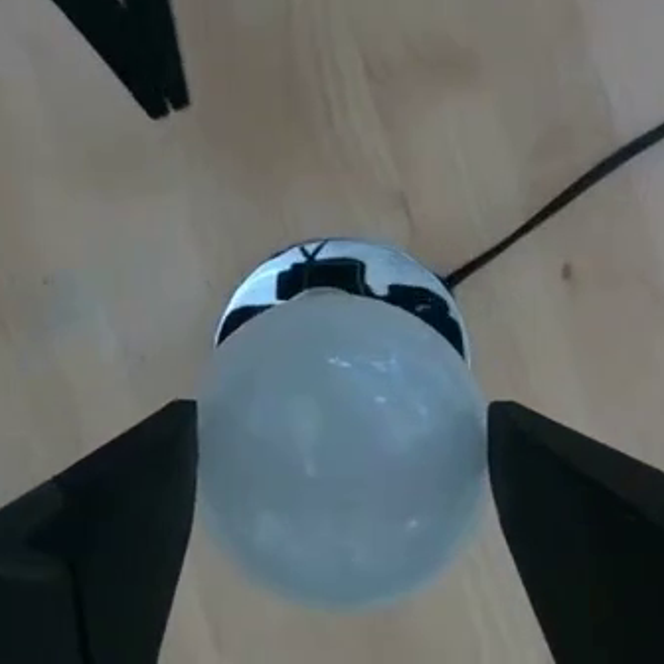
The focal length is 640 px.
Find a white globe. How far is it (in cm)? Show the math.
Pixel: (340, 400)
Edge pixels: (341, 293), (341, 607)
Size in pixels = 607 - 293 = 314 px
Real size: about 5.4 cm
Distance = focal length * real size / size in pixels = 640 * 5.4 / 314 = 11.0 cm
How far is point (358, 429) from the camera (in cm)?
10.6
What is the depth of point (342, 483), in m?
0.105
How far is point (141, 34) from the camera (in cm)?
12.1
